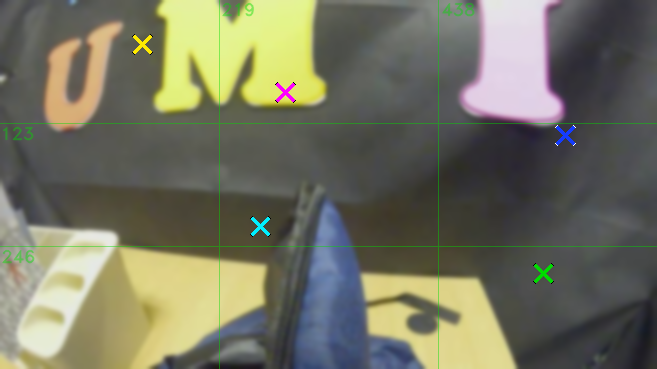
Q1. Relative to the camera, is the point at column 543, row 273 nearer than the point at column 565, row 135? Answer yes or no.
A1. no

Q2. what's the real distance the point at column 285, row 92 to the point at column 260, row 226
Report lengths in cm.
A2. about 30.6 centimeters

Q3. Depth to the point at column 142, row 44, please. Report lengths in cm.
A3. about 59.8 centimeters

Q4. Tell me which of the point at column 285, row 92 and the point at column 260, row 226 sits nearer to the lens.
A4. the point at column 285, row 92

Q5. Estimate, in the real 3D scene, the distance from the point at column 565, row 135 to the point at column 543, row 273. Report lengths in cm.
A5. about 34.5 centimeters

